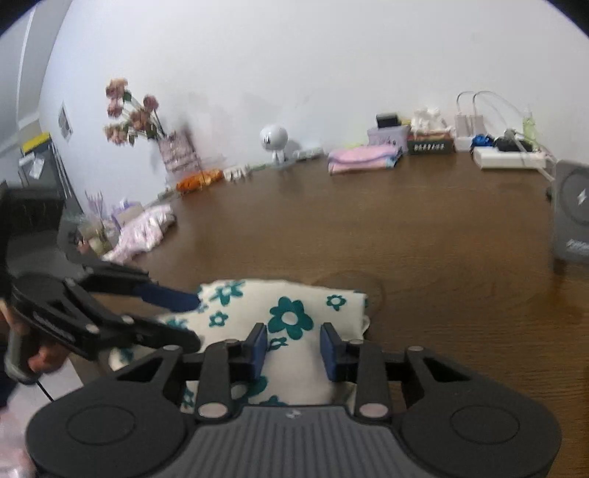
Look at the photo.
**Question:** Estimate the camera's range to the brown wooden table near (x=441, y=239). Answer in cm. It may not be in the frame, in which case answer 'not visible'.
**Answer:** Approximately 26.2 centimeters

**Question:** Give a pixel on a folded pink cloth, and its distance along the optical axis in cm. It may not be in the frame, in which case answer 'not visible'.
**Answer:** (x=362, y=156), 52.5 centimeters

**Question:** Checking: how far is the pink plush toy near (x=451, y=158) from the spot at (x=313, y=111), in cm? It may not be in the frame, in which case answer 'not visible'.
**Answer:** not visible

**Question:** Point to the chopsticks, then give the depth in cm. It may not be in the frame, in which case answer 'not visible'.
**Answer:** not visible

